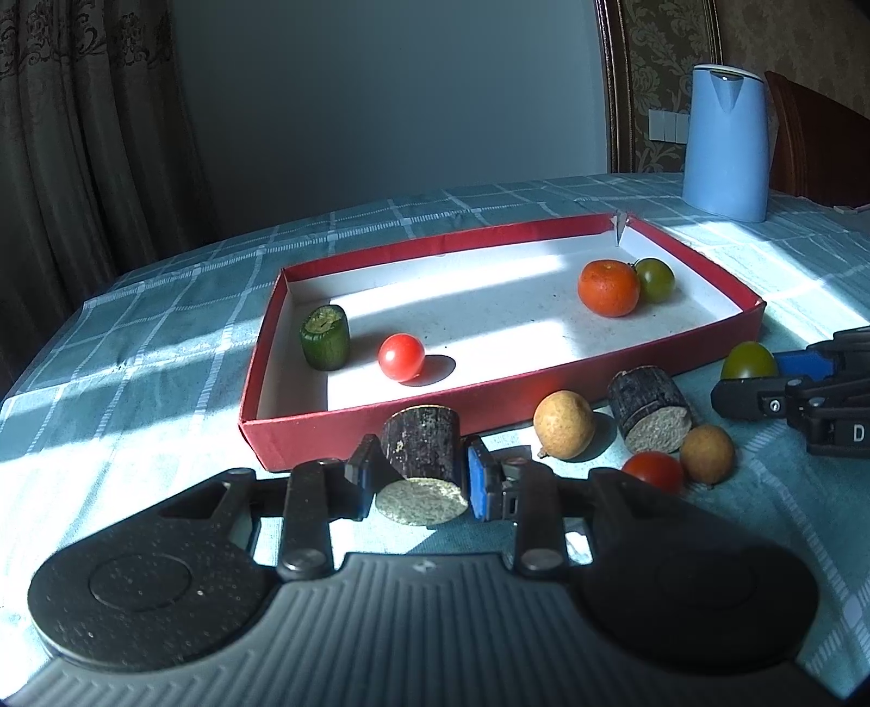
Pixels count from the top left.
[request] If your gaze crosses the photo side to side and lands on the red tomato at (x=403, y=354) later than the blue kettle, which edge is it heading toward, left or right?
[reply] Left
[request] If this photo were rotated 180 degrees, would the blue kettle end up right of centre?
[reply] No
[request] A rangefinder aimed at the blue kettle accidentally measured the red tomato at (x=403, y=354) instead. Is the resulting reading for the blue kettle too low or too high?
[reply] Too low
[request] If the photo were a map with north at the top, would the red tomato at (x=403, y=354) be south of the blue kettle?
[reply] Yes
[request] If y increases upward from the bottom of the image, is the y of the blue kettle minus the y of the red tomato at (x=403, y=354) positive or negative?
[reply] Positive
